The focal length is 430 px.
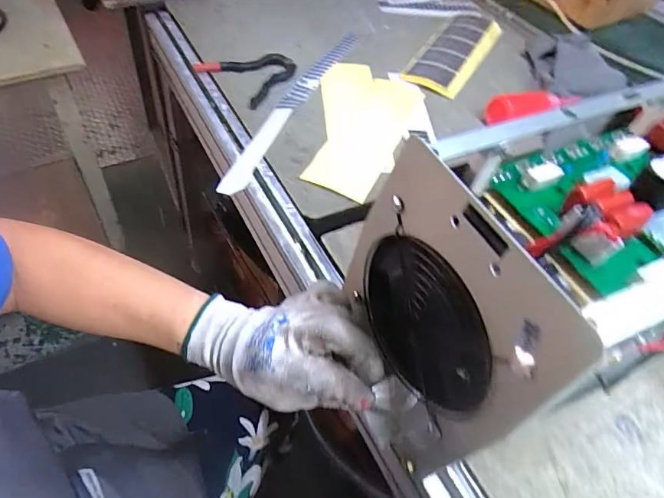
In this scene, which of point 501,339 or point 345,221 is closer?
point 501,339

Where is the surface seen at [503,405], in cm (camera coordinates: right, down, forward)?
(8.5, 7.9, 22.8)

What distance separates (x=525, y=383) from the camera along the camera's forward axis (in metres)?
0.208

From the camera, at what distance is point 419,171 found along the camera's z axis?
23.5 cm

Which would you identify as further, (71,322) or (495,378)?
(71,322)

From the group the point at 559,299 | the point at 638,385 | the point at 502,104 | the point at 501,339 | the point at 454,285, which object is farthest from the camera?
the point at 502,104

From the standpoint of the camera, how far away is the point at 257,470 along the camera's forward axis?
1.939ft

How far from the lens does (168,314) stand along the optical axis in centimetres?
32.9

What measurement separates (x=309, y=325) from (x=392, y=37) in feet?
2.321

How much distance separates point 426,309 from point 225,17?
77.0 cm

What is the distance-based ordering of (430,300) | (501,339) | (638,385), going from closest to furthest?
(501,339) → (430,300) → (638,385)

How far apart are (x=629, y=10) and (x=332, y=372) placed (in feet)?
3.517

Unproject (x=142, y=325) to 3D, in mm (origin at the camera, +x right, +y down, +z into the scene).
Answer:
(-153, 62, 330)

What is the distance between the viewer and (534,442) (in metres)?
0.392

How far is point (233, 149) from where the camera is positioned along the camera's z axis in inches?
22.03

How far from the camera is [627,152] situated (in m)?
0.324

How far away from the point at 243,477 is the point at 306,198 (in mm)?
380

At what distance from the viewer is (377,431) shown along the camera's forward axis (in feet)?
1.063

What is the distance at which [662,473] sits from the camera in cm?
40.1

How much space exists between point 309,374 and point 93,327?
7.53 inches

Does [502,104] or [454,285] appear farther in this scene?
[502,104]

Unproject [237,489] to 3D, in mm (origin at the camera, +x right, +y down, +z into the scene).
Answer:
(-126, 319, 555)

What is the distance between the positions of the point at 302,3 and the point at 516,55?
1.397 ft
